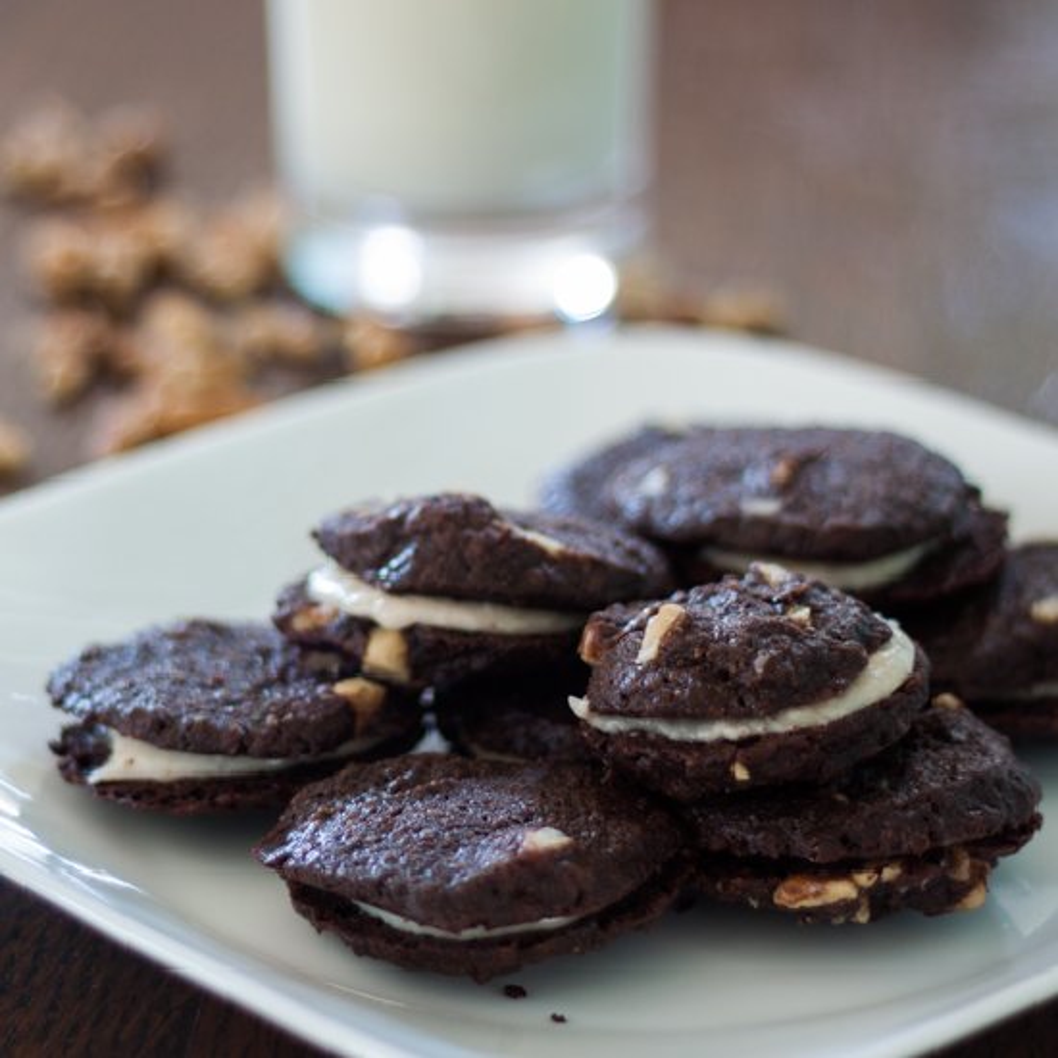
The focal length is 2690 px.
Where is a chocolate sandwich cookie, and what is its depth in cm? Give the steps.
Pixel: (476, 862)
Endpoints: (260, 858), (683, 866)
Apparent size = √((683 - 260)² + (866 - 858)²) = 423 px
Actual size ≈ 6.0 cm
Distance from the camera = focal length · actual size / apparent size = 2690 · 6.0 / 423 = 38.2 cm
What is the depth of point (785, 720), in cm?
37.8
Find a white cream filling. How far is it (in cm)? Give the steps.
Pixel: (781, 722)
Endpoints: (597, 730), (912, 668)
Apparent size = √((912 - 597)² + (730 - 668)²) = 321 px
Actual size ≈ 4.6 cm
Distance from the camera = focal length · actual size / apparent size = 2690 · 4.6 / 321 = 38.5 cm
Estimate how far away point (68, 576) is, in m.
0.477
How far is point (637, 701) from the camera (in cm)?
38.2
